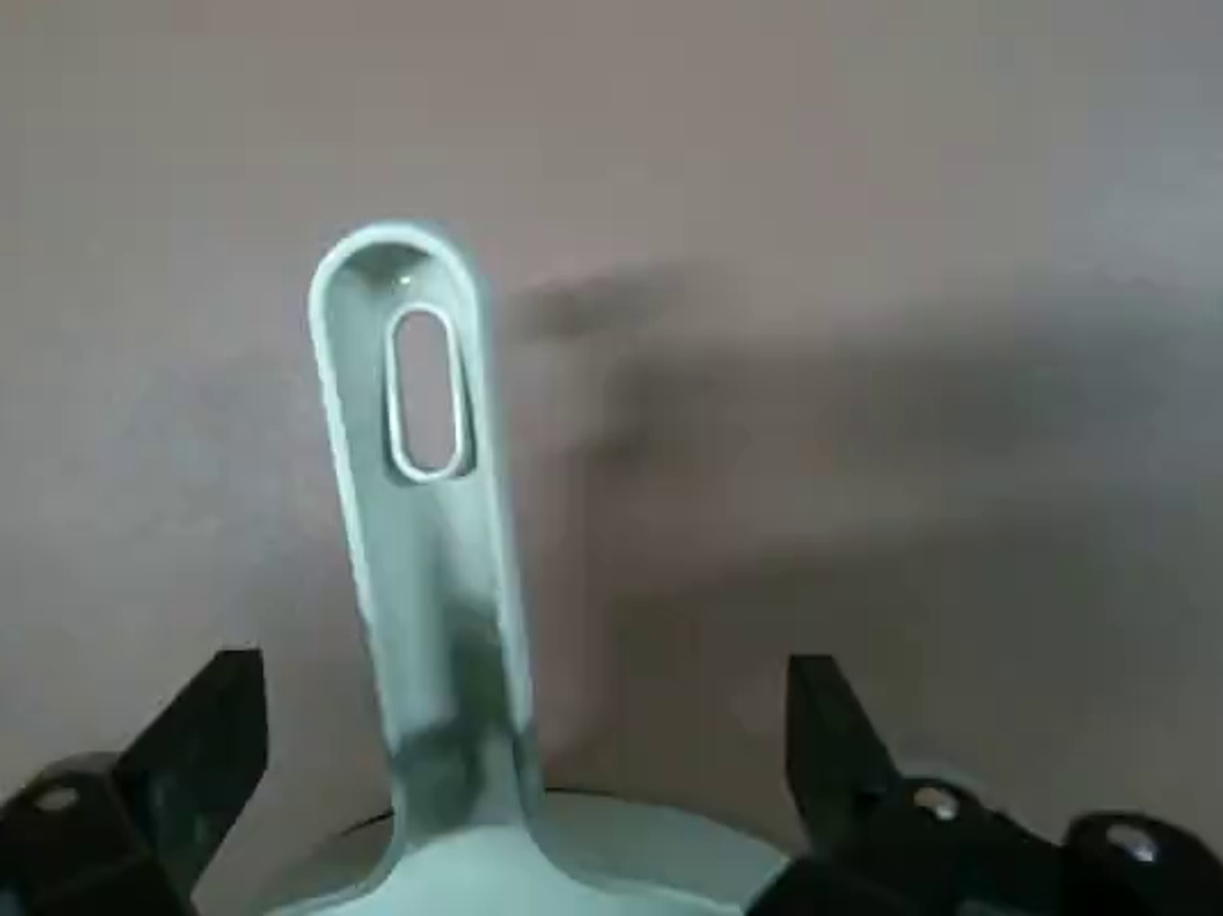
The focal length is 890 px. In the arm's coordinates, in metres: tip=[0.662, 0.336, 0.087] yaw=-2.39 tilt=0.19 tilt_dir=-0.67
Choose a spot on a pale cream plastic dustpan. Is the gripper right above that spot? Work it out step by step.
Pale cream plastic dustpan: pixel (486, 846)
Going straight down, the gripper lands at: (563, 582)
Gap right in the image ≈ -0.011 m
Gap up in the image ≈ -0.041 m
Image right, in the arm's axes = (cos(yaw), sin(yaw)) = (cos(-2.39), sin(-2.39)) = (-0.731, -0.683)
Image up, in the arm's axes = (-sin(yaw), cos(yaw)) = (0.683, -0.731)
Move = gap right × image right + gap up × image up = -0.011 × (-0.731, -0.683) + (-0.041) × (0.683, -0.731) = (-0.020, 0.037) m
Goal = tip + move = (0.662, 0.336) + (-0.020, 0.037) = (0.642, 0.373) m
Length of the move = √((-0.020)² + 0.037²) = 0.042 m
Lined up (within 0.02 m)? 0.042 ≥ 0.02, so no
